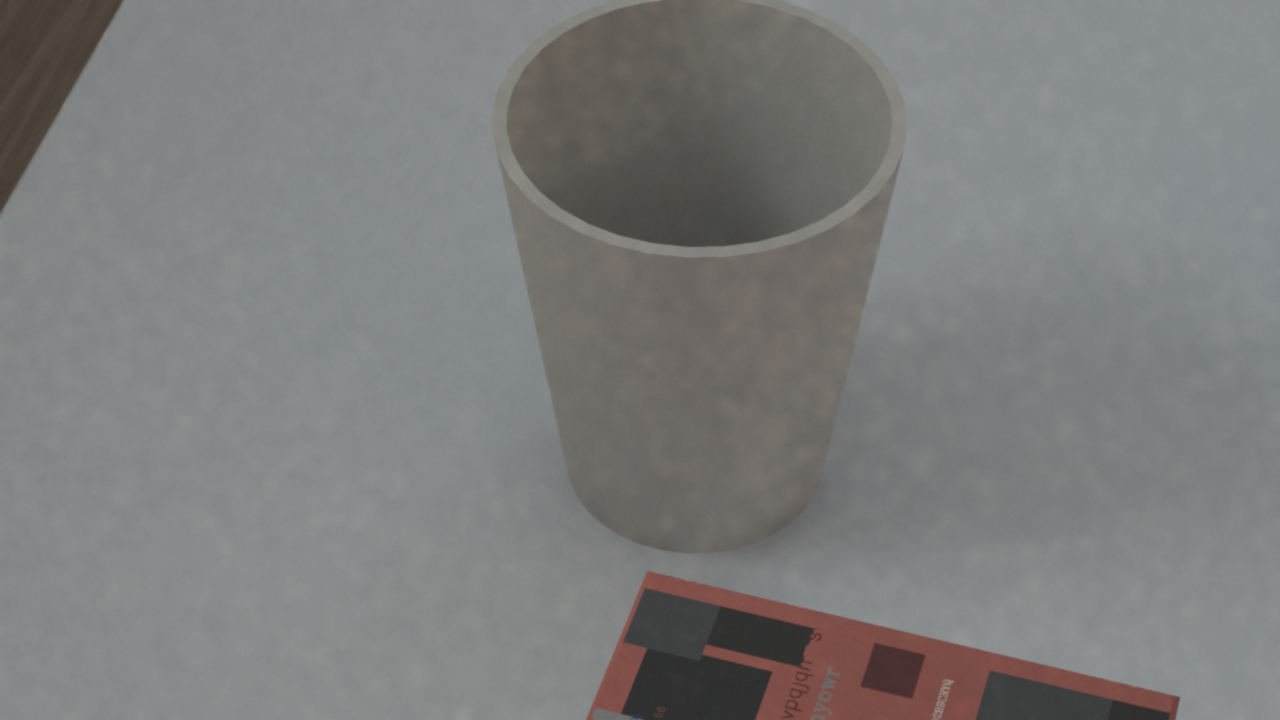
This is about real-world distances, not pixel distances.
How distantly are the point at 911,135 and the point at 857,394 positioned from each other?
0.315ft

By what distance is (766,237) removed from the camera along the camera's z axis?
0.63 metres

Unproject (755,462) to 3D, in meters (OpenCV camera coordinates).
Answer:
(0.025, 0.022, 0.594)

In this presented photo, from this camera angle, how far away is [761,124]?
0.61 m

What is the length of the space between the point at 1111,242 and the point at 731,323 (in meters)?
0.17

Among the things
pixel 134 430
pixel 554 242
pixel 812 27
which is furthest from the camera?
pixel 134 430

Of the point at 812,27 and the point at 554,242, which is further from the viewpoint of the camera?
the point at 812,27

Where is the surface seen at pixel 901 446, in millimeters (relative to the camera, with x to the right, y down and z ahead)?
(61, 20, 640)

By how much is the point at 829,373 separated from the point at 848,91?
6.0cm

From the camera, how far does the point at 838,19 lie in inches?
29.64

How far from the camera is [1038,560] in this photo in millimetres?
615

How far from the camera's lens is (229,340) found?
66.6 cm

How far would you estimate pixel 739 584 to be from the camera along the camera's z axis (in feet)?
2.00

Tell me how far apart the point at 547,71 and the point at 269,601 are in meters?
0.13

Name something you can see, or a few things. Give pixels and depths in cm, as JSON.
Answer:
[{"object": "cup", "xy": [697, 335], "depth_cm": 55.5}]

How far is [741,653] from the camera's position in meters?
0.35

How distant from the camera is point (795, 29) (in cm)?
59.1

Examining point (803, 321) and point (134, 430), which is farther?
point (134, 430)
